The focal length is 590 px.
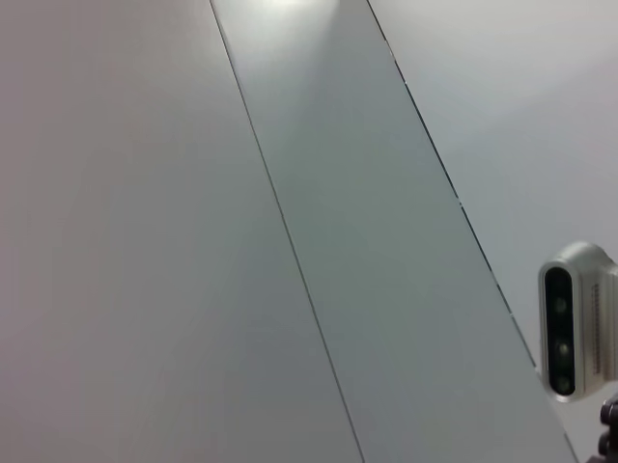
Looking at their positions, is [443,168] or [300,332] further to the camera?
[443,168]

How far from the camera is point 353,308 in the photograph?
2.093 ft

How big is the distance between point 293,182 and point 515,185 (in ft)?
1.185

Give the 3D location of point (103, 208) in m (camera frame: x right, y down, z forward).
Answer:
(-0.165, -0.021, 0.491)

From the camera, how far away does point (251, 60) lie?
28.64 inches

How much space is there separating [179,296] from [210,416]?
0.102 metres

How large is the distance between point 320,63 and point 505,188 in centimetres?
32.2

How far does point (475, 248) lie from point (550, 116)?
21.0 cm

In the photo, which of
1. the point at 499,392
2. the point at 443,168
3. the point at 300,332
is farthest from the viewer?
the point at 443,168

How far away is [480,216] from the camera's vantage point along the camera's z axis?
886 mm

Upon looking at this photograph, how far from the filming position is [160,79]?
60.6 cm

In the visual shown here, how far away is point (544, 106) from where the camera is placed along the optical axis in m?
0.814

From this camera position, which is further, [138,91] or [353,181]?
[353,181]

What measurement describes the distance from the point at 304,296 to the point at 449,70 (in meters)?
0.509

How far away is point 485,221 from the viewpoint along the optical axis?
879mm

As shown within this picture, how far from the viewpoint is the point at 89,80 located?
21.46 inches

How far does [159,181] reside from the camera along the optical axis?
21.35 inches

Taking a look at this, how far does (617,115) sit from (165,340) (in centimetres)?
62.1

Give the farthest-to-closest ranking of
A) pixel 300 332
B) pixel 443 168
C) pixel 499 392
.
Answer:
pixel 443 168 > pixel 499 392 > pixel 300 332

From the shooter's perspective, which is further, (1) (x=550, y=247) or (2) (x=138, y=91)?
(1) (x=550, y=247)

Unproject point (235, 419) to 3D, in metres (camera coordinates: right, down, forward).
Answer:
(-0.055, 0.151, 0.480)

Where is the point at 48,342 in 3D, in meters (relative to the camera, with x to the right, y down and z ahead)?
(-0.176, 0.076, 0.412)

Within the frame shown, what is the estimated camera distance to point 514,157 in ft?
2.777
